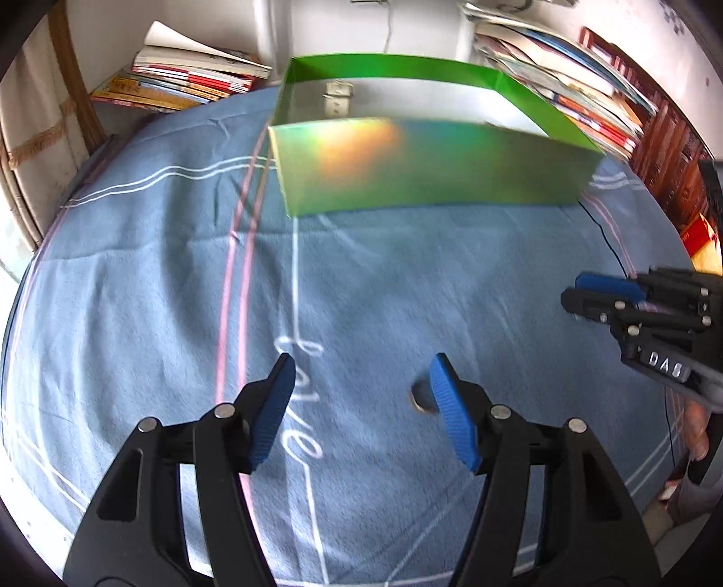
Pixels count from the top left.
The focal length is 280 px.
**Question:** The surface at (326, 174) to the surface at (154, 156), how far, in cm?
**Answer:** Roughly 27.5 centimetres.

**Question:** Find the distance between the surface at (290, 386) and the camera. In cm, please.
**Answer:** It's roughly 10.5 centimetres from the lens.

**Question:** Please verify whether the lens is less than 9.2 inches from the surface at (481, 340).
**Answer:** yes

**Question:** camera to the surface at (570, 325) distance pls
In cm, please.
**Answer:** That's 15.2 centimetres.

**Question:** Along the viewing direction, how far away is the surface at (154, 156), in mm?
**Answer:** I'd say 252 millimetres.

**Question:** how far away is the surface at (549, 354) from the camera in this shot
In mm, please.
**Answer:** The depth is 142 millimetres.

